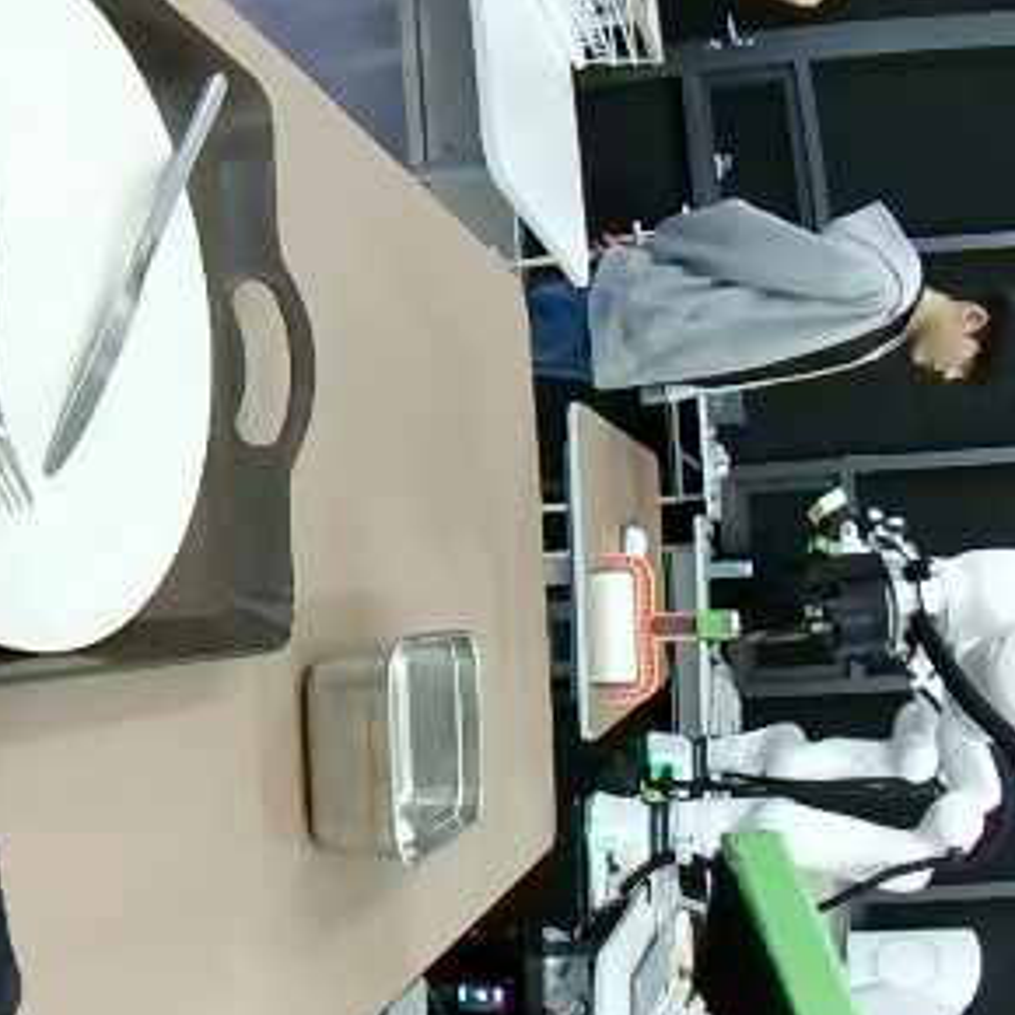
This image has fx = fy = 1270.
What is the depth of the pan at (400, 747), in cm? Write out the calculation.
Real span ≈ 11.3 cm
Opposite edges: (389, 647), (396, 860)
Span in pixels = √((396 − 389)² + (860 − 647)²) = 213 px
Distance from the camera = focal length × real span / span in pixels = 1270 × 11.3 / 213 = 67.4 cm
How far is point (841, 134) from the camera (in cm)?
404.8
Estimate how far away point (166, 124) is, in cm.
56.2
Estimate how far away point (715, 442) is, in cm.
444.4
